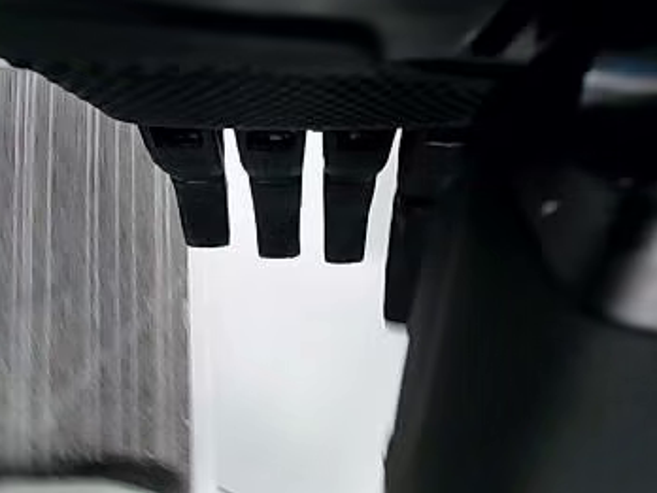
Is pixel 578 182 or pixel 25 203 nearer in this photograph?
pixel 578 182

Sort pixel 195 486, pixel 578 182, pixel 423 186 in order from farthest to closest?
pixel 195 486
pixel 423 186
pixel 578 182

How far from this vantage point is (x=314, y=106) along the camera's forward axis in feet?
0.235

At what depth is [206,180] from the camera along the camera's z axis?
0.134m

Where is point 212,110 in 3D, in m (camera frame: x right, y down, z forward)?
(-0.015, -0.018, 0.076)

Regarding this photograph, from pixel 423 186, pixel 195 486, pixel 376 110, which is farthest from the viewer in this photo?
pixel 195 486

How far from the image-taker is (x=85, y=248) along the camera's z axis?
2.251ft

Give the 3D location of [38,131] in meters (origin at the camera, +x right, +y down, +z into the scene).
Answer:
(-0.351, -0.138, 0.698)

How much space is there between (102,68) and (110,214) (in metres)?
0.693

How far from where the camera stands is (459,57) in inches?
2.12

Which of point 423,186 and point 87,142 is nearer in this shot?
point 423,186

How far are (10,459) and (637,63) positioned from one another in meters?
0.709

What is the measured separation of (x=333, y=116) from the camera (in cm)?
7.4

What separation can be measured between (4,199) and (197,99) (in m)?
0.693

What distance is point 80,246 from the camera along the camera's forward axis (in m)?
0.685

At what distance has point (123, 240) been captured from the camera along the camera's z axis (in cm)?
70.6

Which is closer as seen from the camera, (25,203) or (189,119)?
(189,119)

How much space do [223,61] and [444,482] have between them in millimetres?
48

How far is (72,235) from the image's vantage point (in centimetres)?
68.4

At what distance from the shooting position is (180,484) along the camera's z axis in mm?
663

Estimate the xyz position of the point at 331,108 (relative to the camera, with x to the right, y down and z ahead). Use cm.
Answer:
(0.0, -1.7, 7.2)

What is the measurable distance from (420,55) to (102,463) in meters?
0.694

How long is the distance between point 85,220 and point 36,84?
0.177 m
